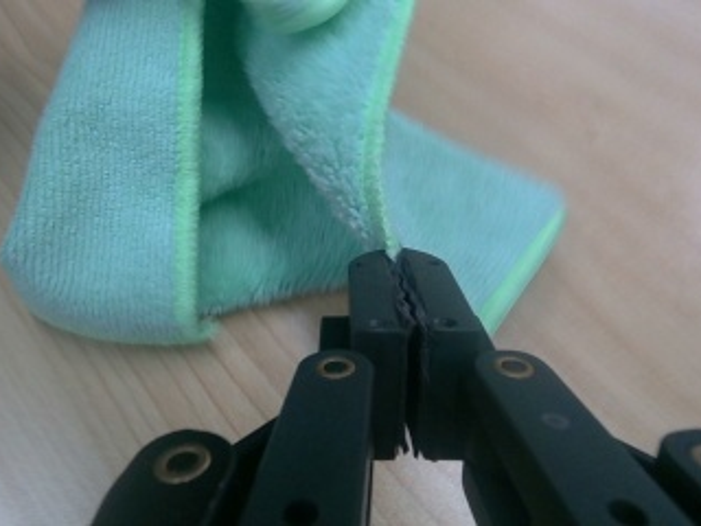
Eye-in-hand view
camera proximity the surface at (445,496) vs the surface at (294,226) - The surface at (445,496)
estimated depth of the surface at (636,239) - 19 centimetres
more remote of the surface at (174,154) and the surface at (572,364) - The surface at (572,364)
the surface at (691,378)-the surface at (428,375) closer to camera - The surface at (428,375)
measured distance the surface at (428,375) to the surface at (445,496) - 9 centimetres
